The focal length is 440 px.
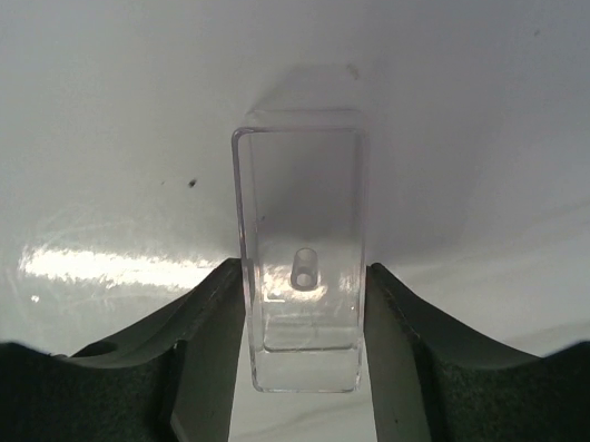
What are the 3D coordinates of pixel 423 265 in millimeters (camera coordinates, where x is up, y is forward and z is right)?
(-16, 154, 46)

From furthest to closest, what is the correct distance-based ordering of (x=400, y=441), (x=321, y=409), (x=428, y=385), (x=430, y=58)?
1. (x=321, y=409)
2. (x=430, y=58)
3. (x=400, y=441)
4. (x=428, y=385)

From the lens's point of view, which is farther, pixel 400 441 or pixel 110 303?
pixel 110 303

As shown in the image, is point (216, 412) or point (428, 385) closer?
point (428, 385)

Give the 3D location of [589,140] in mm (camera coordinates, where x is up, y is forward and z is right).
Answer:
(25, 132, 93)

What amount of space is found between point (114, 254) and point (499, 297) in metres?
0.140

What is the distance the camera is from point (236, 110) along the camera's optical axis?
0.133 m

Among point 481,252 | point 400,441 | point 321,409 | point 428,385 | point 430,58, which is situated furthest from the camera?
point 321,409

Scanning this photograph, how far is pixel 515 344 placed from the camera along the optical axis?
6.61 inches

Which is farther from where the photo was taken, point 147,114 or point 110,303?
point 110,303

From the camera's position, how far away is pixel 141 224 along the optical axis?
150 mm

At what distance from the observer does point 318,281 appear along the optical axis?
0.155 meters

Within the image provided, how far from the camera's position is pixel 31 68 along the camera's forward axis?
0.129m

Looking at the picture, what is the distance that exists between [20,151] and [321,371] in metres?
0.126

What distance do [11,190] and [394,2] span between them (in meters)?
0.134

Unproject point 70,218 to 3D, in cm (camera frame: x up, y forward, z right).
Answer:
(0.1, 15.0, -7.6)

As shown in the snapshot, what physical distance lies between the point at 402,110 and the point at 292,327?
0.085 metres

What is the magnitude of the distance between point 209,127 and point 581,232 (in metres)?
0.130

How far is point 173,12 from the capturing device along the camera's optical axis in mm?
121

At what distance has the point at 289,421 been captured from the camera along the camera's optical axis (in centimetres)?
19.1

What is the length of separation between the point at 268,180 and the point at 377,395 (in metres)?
0.072

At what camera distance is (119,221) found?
15.0cm

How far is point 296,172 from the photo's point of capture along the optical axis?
0.140 metres
